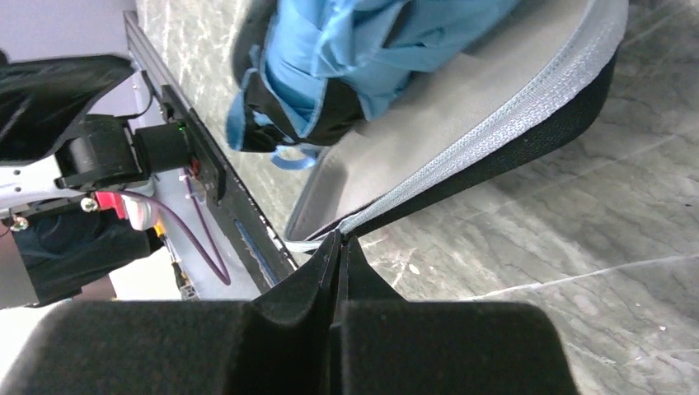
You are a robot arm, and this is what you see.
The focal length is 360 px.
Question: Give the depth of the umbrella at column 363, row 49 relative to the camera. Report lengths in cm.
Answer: 12.7

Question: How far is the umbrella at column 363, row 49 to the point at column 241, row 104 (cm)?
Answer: 8.7

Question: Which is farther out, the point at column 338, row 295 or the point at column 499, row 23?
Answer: point at column 499, row 23

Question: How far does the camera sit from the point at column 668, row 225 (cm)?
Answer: 12.3

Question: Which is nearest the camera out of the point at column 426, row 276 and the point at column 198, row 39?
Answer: point at column 426, row 276

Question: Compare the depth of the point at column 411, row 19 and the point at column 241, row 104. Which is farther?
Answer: point at column 241, row 104

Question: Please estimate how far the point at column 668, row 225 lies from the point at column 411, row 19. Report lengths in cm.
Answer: 11.5

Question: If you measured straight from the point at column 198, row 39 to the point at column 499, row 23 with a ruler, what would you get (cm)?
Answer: 36.1

